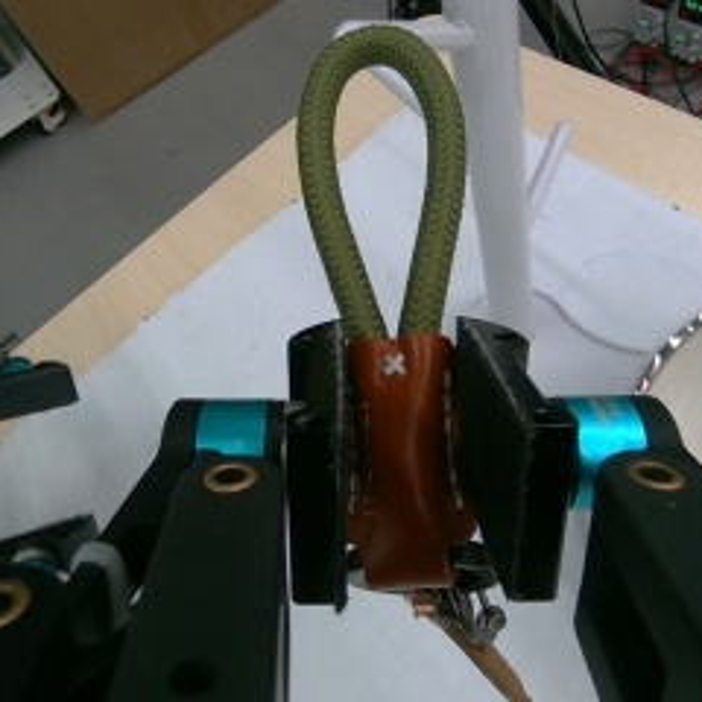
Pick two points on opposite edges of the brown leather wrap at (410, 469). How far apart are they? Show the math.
True span ≈ 4.0 cm
Edge pixels: (410, 334), (410, 589)
Span in the image = 589 - 334 = 255 px
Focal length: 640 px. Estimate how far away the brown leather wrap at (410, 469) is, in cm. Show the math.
Distance from the camera = focal length × true span / span in the image = 640 × 4.0 / 255 = 10.0 cm
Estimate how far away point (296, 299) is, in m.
0.393
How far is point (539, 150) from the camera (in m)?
0.398
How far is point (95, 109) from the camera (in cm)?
162.2
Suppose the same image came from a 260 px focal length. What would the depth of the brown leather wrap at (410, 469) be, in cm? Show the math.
Distance from the camera = focal length × true span / span in the image = 260 × 4.0 / 255 = 4.1 cm
